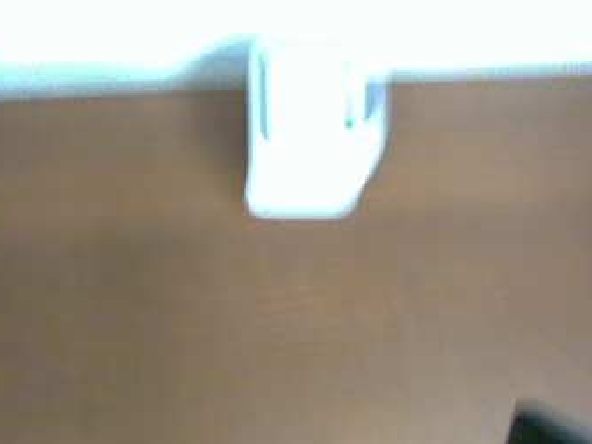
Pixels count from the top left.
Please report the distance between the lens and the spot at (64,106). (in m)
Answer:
Looking through the camera, the spot at (64,106) is about 0.461 meters away.
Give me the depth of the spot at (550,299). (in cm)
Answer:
In camera coordinates, the spot at (550,299) has a depth of 46.9 centimeters.
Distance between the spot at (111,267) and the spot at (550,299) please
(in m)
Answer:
The real-world distance between the spot at (111,267) and the spot at (550,299) is approximately 0.343 meters.
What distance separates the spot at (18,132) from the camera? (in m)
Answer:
The spot at (18,132) sits 0.448 meters from the camera.
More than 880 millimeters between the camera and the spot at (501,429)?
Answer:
no
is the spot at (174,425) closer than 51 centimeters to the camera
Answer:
yes
